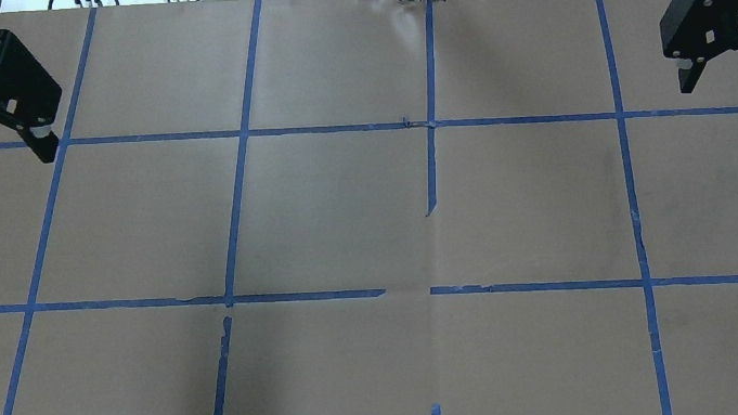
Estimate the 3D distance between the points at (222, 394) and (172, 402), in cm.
5.8
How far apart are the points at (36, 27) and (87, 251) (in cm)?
39.6
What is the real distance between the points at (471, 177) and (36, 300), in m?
0.548
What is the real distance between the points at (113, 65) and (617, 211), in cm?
71.2
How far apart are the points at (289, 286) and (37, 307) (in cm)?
30.3
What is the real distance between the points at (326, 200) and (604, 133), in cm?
36.0
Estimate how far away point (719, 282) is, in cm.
86.7
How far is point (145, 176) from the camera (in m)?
0.977
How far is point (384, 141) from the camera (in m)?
0.981
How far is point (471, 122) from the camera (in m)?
0.982
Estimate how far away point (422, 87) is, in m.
1.006
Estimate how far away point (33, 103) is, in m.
0.477
